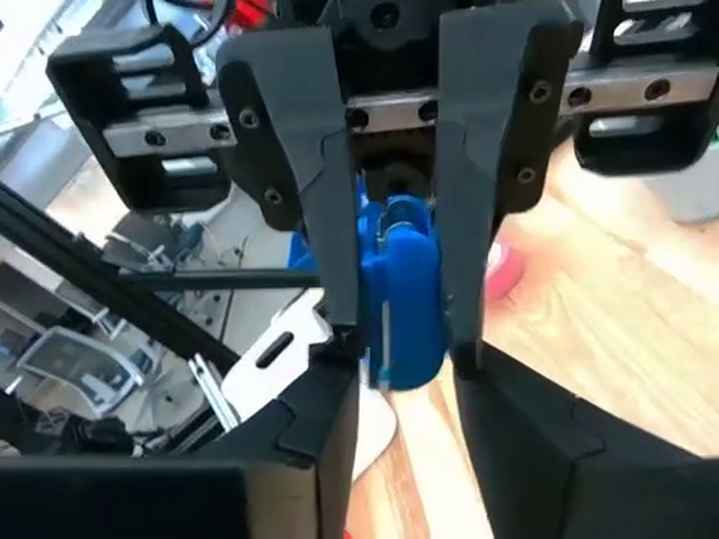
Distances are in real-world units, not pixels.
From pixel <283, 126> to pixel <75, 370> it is 359 centimeters.
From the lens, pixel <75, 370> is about 312 centimeters away.
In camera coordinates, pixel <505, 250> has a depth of 44 centimeters.
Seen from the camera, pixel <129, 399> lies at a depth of 336 centimeters.
